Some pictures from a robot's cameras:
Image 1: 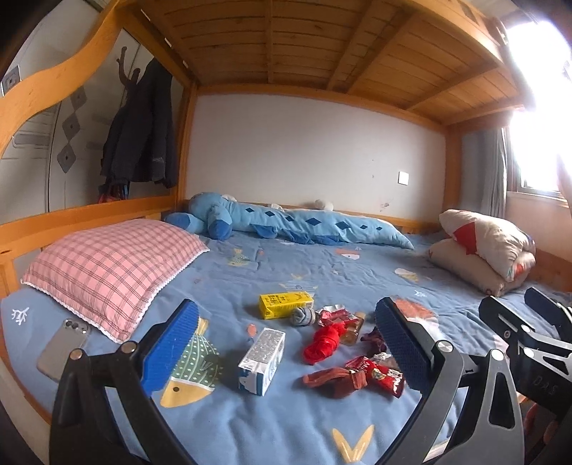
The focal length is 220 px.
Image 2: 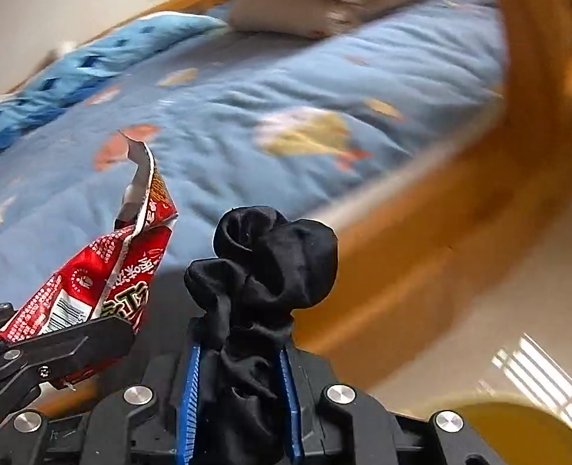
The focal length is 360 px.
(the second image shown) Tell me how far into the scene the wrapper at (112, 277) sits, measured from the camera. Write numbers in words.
Fourteen centimetres
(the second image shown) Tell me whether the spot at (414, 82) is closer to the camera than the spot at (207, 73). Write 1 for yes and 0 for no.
1
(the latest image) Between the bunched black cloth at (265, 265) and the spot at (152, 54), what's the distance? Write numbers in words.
One hundred thirty-five centimetres
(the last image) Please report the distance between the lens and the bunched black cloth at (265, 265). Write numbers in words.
Eleven centimetres
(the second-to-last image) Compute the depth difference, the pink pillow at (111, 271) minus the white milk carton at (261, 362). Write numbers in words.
Nine centimetres
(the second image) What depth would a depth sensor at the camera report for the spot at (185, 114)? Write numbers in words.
Fifty-nine centimetres
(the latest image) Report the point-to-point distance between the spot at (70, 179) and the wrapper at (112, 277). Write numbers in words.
Fifty-four centimetres
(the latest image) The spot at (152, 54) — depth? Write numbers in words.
One hundred seventeen centimetres
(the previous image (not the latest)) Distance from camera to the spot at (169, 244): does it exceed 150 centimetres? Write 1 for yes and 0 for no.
0
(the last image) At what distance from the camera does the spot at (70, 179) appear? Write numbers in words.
Fifty-seven centimetres
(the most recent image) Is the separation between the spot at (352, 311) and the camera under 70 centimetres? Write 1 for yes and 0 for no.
1
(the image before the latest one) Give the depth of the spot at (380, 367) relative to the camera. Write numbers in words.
Twenty-nine centimetres
